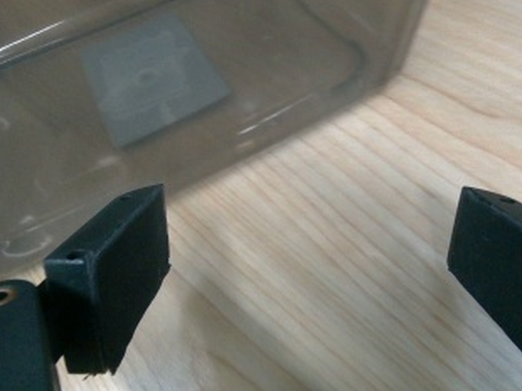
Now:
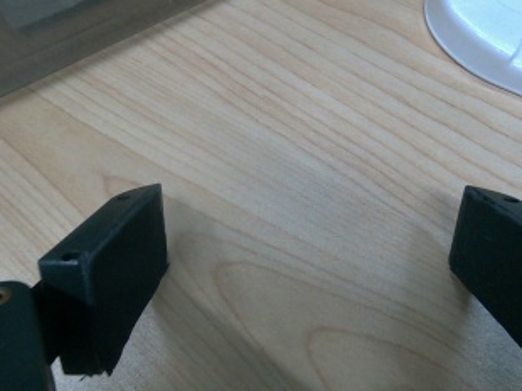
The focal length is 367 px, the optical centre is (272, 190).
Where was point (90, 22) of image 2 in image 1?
[188, 142]
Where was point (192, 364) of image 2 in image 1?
out of view
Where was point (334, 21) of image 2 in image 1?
[459, 158]
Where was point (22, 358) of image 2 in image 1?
on the gripper
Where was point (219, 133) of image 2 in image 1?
[323, 307]
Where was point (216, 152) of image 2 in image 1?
[318, 333]
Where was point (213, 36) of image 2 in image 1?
[317, 169]
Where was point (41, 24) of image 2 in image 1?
[141, 140]
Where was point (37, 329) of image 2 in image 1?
on the gripper
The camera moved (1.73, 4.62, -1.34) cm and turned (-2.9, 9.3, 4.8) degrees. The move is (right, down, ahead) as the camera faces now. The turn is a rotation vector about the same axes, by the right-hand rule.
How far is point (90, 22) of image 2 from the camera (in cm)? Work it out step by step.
In image 1: (188, 142)
Lens distortion: small
Corrected for the turn = (188, 142) rotated by (2.9, -9.3, -4.8) degrees = (117, 130)
Disparity in y = 130 − 22 = 108 px
Pixels from centre = 130 − 190 = -60 px
Depth = (focal length × move down − pixels from centre × move ahead) ÷ disparity = (367 × 4.62 − (-60) × (-1.34)) ÷ 108 = (1695.54 − 80.4) ÷ 108 = 1615.14 ÷ 108 = 15.0 cm
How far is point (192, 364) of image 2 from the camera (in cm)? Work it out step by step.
In image 1: out of view, so can't triangulate
Depth ≈ 8.9 cm
